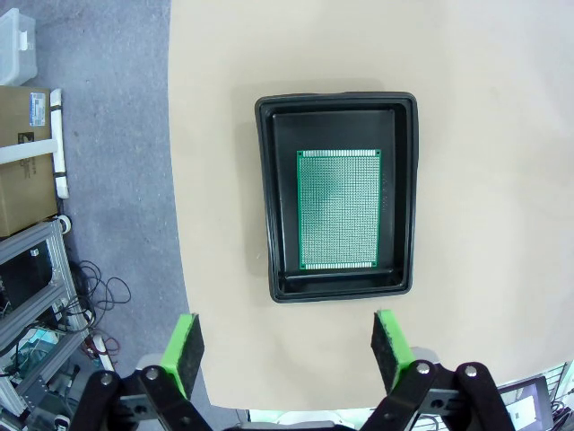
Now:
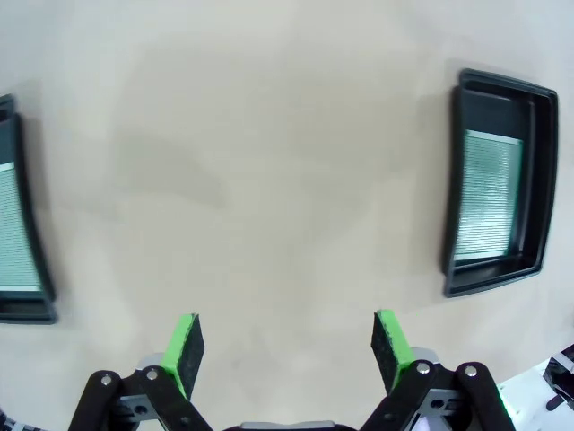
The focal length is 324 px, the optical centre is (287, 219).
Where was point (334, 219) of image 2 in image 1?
[566, 221]
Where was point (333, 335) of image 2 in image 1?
[547, 296]
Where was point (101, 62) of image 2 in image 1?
[472, 93]
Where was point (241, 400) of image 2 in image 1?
[485, 348]
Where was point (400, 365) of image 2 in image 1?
on the gripper
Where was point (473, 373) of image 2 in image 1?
on the gripper
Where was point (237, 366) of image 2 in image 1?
[495, 320]
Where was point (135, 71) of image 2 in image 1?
[494, 108]
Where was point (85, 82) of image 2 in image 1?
[460, 103]
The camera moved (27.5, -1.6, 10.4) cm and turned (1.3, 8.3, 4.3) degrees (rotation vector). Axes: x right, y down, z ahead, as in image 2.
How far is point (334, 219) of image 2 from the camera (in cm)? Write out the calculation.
Same point in image 1: (566, 221)
Lens distortion: too large to triangulate
Depth by eye ≈ 25.1 cm
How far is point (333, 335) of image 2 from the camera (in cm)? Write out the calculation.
Same point in image 1: (547, 296)
Lens distortion: too large to triangulate
Depth by eye ≈ 28.0 cm
